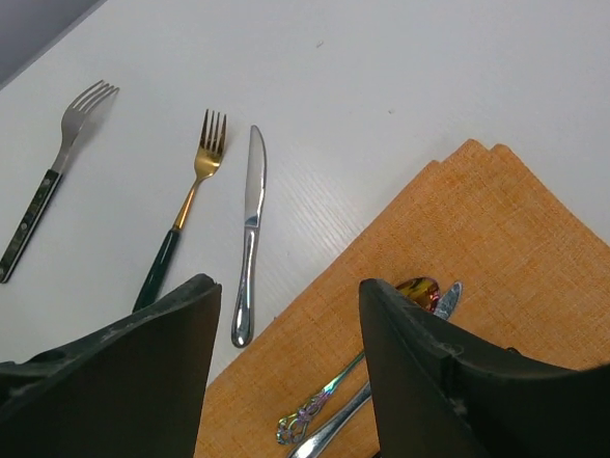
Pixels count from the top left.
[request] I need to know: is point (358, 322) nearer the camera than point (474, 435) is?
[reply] Nope.
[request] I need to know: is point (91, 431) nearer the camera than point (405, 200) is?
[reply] Yep.
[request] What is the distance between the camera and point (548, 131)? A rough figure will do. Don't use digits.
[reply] Three hundred twenty-six millimetres.
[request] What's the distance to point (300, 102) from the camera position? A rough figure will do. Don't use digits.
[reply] Three hundred sixty millimetres.
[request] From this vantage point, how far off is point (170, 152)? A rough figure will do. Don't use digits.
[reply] Three hundred sixty-eight millimetres.
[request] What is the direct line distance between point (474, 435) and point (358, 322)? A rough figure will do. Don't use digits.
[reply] Two hundred fifty-two millimetres.
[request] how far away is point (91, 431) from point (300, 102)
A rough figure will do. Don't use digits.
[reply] Three hundred thirty-three millimetres.
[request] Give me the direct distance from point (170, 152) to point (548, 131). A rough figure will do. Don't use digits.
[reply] Three hundred eighteen millimetres.
